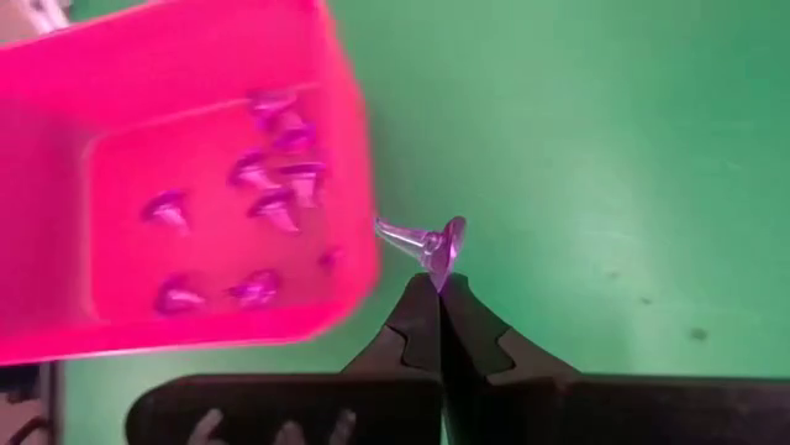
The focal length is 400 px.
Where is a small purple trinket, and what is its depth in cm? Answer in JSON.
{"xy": [305, 173], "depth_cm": 20.7}
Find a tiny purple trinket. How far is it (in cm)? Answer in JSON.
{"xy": [256, 291], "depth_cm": 20.4}
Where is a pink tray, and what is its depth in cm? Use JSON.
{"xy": [127, 124], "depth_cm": 23.5}
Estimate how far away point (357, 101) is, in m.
0.19
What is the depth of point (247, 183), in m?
0.21
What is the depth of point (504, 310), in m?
0.17
